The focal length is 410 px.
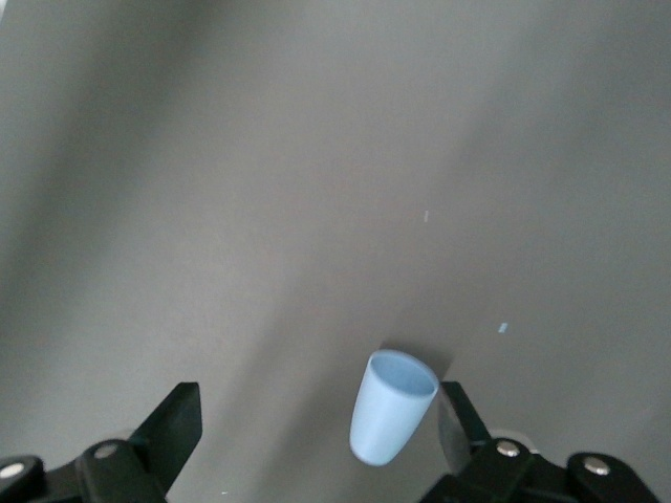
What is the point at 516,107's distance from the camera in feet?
1.347

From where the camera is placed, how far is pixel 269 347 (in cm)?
47.8

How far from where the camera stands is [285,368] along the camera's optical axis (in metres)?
0.482

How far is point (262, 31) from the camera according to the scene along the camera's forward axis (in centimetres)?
41.2

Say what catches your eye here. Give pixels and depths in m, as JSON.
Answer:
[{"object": "cup", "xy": [393, 409], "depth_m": 0.399}]

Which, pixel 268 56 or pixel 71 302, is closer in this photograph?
pixel 268 56

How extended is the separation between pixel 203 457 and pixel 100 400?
14.9cm

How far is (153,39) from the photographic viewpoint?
0.420 metres

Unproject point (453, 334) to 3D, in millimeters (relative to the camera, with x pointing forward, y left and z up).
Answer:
(461, -131, -93)

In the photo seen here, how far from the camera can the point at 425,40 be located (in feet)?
1.326

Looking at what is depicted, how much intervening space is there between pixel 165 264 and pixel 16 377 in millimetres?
256

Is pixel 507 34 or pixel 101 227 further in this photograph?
pixel 101 227

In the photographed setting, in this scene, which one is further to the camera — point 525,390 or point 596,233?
point 525,390

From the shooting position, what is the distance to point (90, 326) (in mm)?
488

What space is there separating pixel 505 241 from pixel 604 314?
0.140m

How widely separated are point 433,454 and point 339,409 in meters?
0.128

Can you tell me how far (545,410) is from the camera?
1.546 ft

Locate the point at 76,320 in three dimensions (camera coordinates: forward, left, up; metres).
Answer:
(0.487, 0.318, -0.081)
